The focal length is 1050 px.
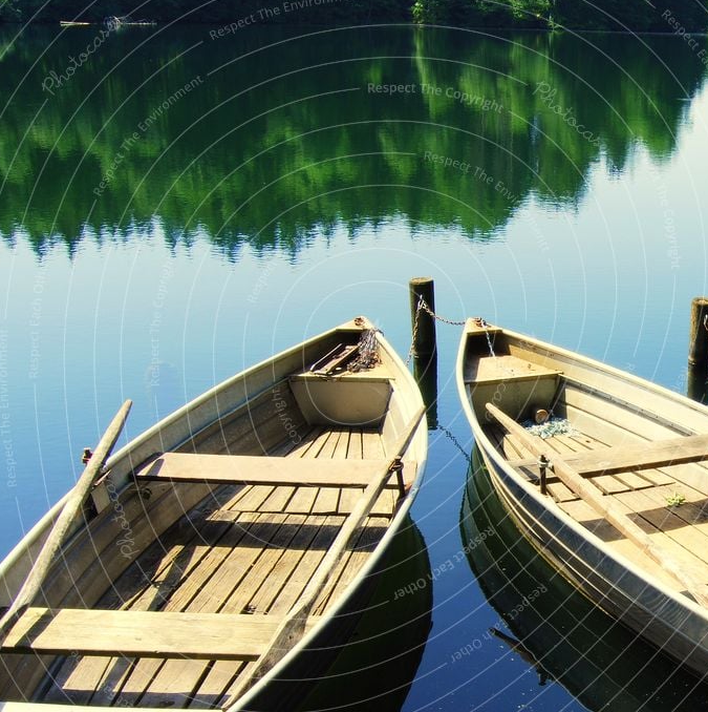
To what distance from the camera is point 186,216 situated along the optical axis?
26234 millimetres

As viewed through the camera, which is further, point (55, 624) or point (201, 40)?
point (201, 40)

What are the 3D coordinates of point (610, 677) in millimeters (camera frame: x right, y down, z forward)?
(2312, 2892, 9386)

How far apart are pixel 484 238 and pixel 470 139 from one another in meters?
11.1

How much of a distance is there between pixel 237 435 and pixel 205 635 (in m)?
4.70

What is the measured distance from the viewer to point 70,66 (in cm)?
5223

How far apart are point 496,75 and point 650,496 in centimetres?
4050

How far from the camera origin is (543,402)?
13.6 m

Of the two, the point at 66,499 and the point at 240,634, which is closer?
the point at 240,634

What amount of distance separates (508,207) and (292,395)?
15.4 meters

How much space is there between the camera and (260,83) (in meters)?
44.9

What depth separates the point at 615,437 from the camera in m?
12.6

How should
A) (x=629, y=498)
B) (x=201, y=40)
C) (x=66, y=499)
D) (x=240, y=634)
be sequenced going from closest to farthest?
(x=240, y=634) < (x=66, y=499) < (x=629, y=498) < (x=201, y=40)

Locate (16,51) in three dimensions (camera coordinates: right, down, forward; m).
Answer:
(-18.22, -16.38, 57.47)

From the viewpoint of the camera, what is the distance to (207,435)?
1176cm

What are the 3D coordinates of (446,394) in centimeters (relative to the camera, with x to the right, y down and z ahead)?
(144, 60, 1644)

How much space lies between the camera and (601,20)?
70126 mm

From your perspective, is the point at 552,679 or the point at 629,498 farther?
the point at 629,498

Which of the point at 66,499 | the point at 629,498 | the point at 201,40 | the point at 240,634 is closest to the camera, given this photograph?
the point at 240,634

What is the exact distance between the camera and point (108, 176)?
99.7 ft

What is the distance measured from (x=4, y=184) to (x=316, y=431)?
1957cm

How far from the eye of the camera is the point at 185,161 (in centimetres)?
3169

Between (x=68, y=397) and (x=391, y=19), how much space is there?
5652cm
